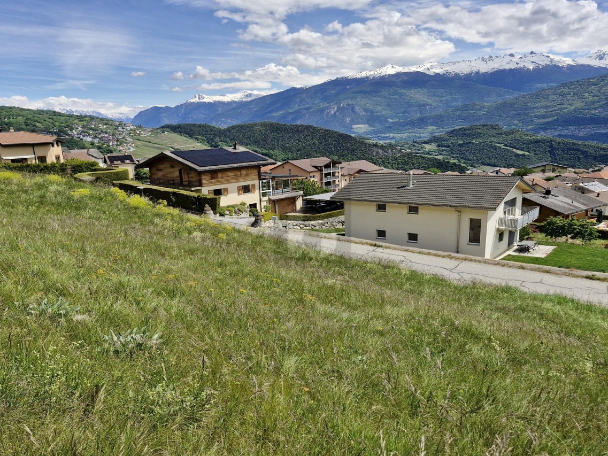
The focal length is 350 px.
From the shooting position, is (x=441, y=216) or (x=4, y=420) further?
(x=441, y=216)

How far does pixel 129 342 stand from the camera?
3295mm

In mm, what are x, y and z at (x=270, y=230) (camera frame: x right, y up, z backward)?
(-2191, -143, -23283)

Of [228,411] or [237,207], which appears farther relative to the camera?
[237,207]

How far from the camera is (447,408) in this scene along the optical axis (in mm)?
2853

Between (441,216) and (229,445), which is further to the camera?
(441,216)

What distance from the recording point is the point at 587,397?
3.90m

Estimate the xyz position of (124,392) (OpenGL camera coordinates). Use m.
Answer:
(-1.34, -1.23, -2.65)

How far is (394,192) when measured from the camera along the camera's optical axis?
26.4 meters

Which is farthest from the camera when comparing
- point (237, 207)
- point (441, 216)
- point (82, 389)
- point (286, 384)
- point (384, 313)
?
point (237, 207)

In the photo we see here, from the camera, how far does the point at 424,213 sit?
81.8 feet

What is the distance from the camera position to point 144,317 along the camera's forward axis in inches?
158

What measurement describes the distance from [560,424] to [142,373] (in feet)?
12.2

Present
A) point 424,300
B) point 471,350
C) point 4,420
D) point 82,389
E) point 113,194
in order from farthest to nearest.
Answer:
point 113,194
point 424,300
point 471,350
point 82,389
point 4,420

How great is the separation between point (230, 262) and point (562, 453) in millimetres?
6985

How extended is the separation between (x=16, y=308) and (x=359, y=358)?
3.65 meters

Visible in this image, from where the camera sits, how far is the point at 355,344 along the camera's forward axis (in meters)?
4.31

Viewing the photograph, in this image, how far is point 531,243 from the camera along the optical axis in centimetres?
2565

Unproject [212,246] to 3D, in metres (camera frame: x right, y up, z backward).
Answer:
(-2.69, -0.55, -10.35)

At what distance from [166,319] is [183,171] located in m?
33.6

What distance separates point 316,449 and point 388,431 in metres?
0.58

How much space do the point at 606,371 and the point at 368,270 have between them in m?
7.92

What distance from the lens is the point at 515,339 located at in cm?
585
